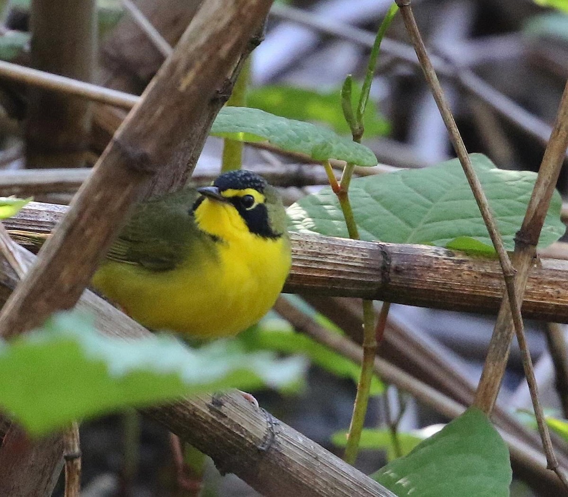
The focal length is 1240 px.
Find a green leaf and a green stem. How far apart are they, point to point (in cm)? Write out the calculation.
Green leaf: at (289, 135), depth ~ 34.4 cm
Green stem: at (362, 384), depth ~ 36.4 cm
Gap across the image ~ 7.4 cm
Depth gap = 36.4 - 34.4 = 2.0 cm
Distance = sqrt(gap across the image**2 + depth gap**2) = sqrt(7.4**2 + 2.0**2) = 7.7 cm
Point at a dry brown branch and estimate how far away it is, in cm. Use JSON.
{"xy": [424, 363], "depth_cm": 50.0}
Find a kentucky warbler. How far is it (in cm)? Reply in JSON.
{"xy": [199, 256], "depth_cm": 40.7}
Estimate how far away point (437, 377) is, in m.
0.502
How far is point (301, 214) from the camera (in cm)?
40.1
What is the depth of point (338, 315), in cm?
48.2
